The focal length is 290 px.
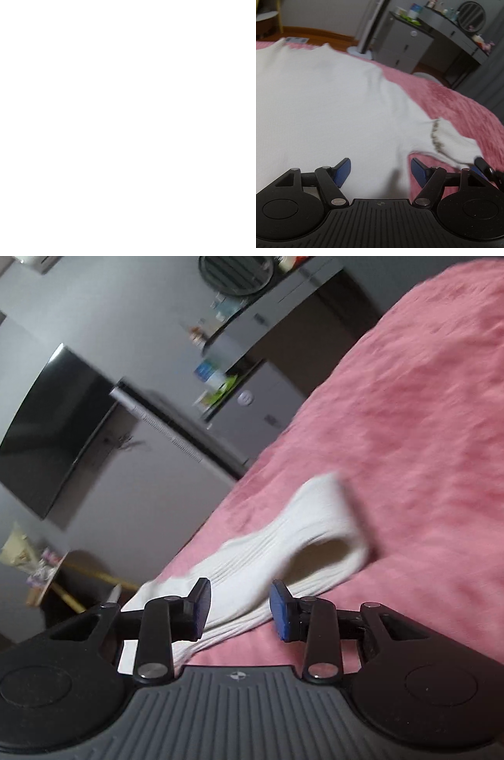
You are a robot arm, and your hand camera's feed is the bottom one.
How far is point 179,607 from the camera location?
0.09 m

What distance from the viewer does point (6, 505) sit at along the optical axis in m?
1.47

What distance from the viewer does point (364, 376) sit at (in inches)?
11.64

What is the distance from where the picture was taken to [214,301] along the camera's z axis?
1248mm

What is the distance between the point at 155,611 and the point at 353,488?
174 mm

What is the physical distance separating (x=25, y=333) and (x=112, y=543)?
5.039 ft

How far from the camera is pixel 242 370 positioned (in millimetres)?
1260

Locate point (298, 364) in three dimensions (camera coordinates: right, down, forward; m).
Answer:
(0.278, -0.848, 1.551)

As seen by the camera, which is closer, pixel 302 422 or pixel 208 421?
pixel 302 422

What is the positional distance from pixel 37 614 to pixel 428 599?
263.9 cm

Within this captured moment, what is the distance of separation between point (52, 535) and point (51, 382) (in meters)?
1.02

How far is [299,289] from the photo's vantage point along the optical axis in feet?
3.45

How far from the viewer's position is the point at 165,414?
1.30 meters

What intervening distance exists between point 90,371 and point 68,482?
2.335ft

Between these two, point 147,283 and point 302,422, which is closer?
point 302,422

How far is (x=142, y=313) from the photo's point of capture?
124.9 centimetres

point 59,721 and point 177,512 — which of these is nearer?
point 59,721

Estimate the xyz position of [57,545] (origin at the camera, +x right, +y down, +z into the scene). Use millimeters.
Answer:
(-1352, 252, 1674)

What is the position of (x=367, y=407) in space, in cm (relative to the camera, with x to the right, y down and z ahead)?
(11.3, -9.8, 25.4)

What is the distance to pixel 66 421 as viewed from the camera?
1.36 meters

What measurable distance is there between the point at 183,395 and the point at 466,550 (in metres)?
1.57

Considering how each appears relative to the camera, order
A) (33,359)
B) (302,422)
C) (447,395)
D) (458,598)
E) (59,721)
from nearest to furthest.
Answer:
1. (59,721)
2. (458,598)
3. (447,395)
4. (302,422)
5. (33,359)

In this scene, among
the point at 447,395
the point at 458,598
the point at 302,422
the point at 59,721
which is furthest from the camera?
the point at 302,422
